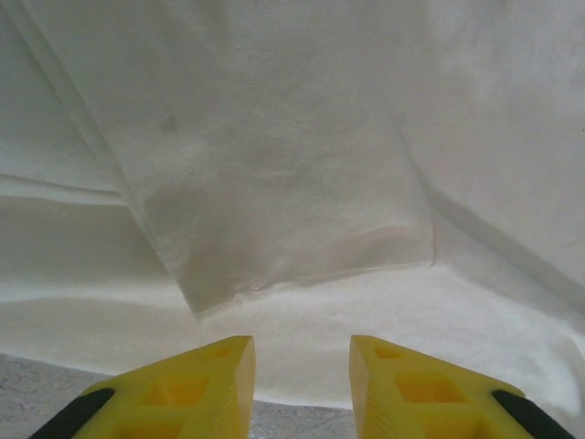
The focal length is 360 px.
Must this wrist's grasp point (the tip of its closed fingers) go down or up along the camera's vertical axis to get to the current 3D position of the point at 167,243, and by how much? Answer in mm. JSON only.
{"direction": "up", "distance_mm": 28}

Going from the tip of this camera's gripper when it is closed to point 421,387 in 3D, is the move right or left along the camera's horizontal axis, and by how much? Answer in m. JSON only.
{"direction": "right", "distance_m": 0.024}

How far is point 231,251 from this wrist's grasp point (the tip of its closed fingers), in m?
0.04

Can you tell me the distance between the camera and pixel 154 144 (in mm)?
94

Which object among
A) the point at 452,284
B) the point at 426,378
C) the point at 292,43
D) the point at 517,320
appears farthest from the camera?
the point at 517,320

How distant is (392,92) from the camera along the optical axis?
109mm

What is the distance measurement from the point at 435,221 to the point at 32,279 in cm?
14.0

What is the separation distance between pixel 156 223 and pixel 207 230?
0.050ft

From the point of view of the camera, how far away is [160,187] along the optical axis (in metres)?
0.10

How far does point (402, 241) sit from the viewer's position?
14.4 centimetres

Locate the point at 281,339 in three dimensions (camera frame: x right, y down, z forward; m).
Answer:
(-0.007, 0.050, 0.151)

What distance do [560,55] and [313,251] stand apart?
0.11 m

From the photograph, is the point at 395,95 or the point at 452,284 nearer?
the point at 395,95

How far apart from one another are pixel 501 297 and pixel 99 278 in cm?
19.3

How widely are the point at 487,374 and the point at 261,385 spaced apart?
6.54 inches

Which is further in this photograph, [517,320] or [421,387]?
[517,320]

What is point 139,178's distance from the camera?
0.10 metres

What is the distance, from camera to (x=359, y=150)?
0.381ft

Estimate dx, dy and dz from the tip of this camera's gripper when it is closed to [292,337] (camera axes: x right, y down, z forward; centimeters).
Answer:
(-0.3, 1.5, 6.0)

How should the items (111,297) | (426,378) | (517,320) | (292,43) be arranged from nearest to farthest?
(426,378) < (292,43) < (111,297) < (517,320)

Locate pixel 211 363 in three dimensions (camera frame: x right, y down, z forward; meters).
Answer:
(-0.018, 0.030, 0.074)

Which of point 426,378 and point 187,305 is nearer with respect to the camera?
point 426,378

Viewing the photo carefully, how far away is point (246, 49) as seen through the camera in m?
0.09

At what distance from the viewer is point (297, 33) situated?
0.301ft

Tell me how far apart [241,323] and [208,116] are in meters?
0.08

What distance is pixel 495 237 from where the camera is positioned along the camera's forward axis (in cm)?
16.4

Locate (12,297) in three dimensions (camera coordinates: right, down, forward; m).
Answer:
(-0.082, 0.022, 0.103)
